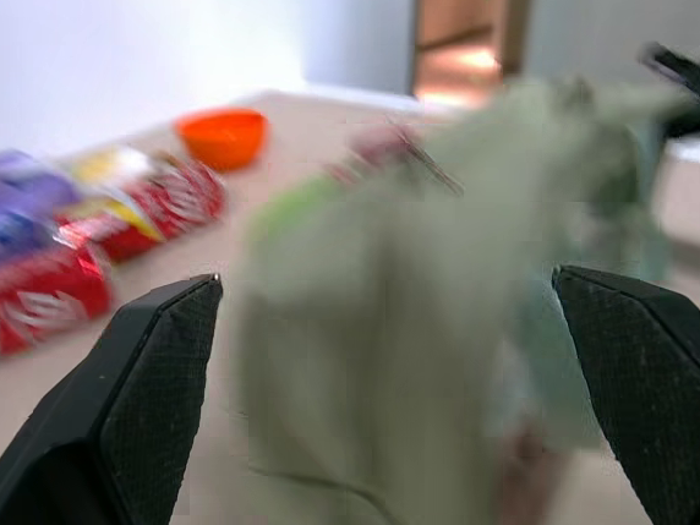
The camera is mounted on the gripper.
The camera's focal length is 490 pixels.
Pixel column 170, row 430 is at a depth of 7.4cm.
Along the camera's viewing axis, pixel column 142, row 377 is 6.7cm out.
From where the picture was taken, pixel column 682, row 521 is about 6.5cm away.
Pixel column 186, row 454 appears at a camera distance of 7.9cm.
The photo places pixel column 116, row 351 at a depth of 6.8cm.
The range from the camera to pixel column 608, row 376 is 8.3cm.
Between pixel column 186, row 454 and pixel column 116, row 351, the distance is 2.3cm.
